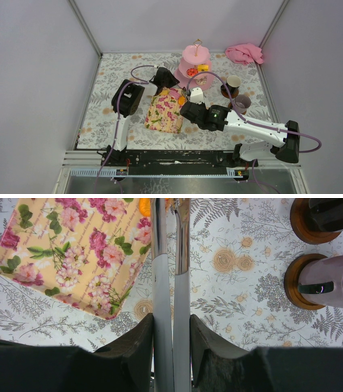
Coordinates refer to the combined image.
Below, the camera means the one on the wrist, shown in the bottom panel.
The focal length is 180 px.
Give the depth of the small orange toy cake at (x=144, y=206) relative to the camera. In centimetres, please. 29.1 centimetres
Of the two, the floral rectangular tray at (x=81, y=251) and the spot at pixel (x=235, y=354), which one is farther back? the floral rectangular tray at (x=81, y=251)
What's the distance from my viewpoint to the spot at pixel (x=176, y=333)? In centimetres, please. 13.5 centimetres
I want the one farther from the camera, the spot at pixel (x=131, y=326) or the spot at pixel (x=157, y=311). the spot at pixel (x=131, y=326)
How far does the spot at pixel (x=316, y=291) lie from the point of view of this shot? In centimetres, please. 26.1 centimetres
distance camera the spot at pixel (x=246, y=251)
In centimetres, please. 32.8 centimetres
